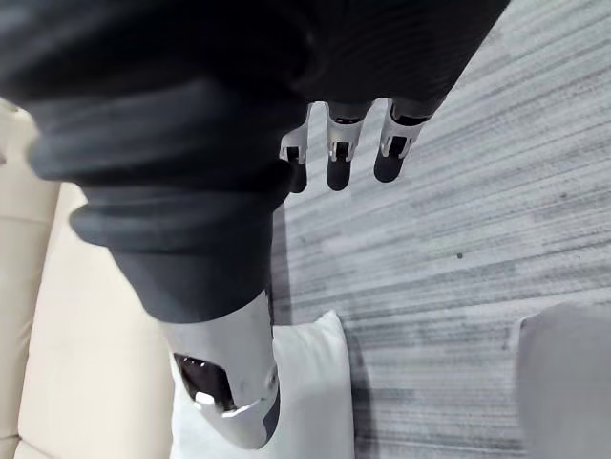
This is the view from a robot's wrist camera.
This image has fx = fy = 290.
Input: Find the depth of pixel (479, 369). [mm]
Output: Approximately 493 millimetres.
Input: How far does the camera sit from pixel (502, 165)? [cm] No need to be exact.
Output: Approximately 54 centimetres.
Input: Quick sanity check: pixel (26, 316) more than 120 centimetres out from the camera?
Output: No.
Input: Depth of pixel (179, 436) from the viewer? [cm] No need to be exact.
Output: Approximately 37 centimetres.
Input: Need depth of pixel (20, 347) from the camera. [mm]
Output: Approximately 810 millimetres.
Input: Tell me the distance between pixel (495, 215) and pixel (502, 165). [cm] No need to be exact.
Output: Approximately 10 centimetres.
